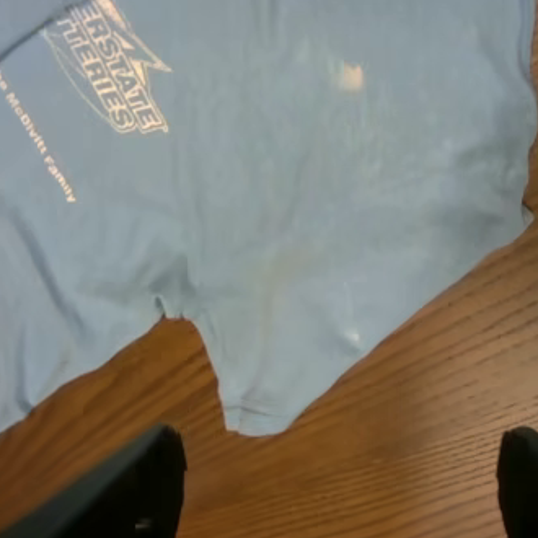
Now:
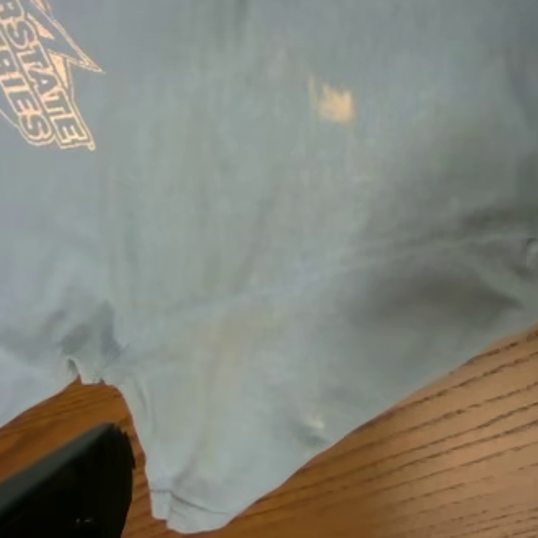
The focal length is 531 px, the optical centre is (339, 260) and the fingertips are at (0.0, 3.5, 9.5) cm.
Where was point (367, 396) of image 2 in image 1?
[390, 309]
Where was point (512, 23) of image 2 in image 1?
[478, 0]
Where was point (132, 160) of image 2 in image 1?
[197, 137]
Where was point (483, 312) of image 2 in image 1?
[476, 229]
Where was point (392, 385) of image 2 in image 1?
[409, 298]
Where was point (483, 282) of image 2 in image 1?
[474, 205]
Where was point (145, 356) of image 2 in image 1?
[215, 292]
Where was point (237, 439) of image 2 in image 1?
[290, 356]
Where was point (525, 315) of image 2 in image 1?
[510, 229]
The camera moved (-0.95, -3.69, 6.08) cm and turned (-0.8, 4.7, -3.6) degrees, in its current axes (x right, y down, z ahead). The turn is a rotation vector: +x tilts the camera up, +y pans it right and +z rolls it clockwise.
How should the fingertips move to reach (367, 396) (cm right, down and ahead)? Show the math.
Same point in image 1: (390, 309)
Lens distortion: small
Without the rotation = (390, 309) rotated by (0.8, -4.7, 3.6) degrees = (343, 303)
Shift in y = 303 − 396 = -93 px
Pixels from centre = 303 − 260 = 43 px
Depth = (focal length × move down − pixels from centre × move ahead) / shift = (531 × (-3.69) − 43 × 6.08) / (-93) = (-1959.39 − 261.44) / (-93) = -2220.83 / (-93) = 23.9 cm
Right of the camera = (x − centre x) × depth / focal length = (367 − 339) × 23.9 / 531 = 1.3 cm
Down from the camera = (y − centre y) × depth / focal length = (396 − 260) × 23.9 / 531 = 6.1 cm
From the fingertips = (right, down, depth) − fingertips = (1.3, 6.1, 23.9) − (0.0, 3.5, 9.5) = (1.3, 2.6, 14.4) cm
Between the fingers? no
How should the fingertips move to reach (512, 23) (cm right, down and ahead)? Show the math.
Same point in image 1: (478, 0)
Lens distortion: small
Without the rotation = (478, 0) rotated by (0.8, -4.7, 3.6) degrees = (449, 4)
Shift in x = 449 − 512 = -63 px
Pixels from centre = 449 − 339 = 110 px
Depth = (focal length × move right − pixels from centre × move ahead) / shift = (531 × (-0.95) − 110 × 6.08) / (-63) = (-504.45 − 668.8) / (-63) = -1173.25 / (-63) = 18.6 cm
Right of the camera = (x − centre x) × depth / focal length = (512 − 339) × 18.6 / 531 = 6.1 cm
Down from the camera = (y − centre y) × depth / focal length = (23 − 260) × 18.6 / 531 = -8.3 cm
From the fingertips = (right, down, depth) − fingertips = (6.1, -8.3, 18.6) − (0.0, 3.5, 9.5) = (6.1, -11.8, 9.1) cm
Between the fingers? no
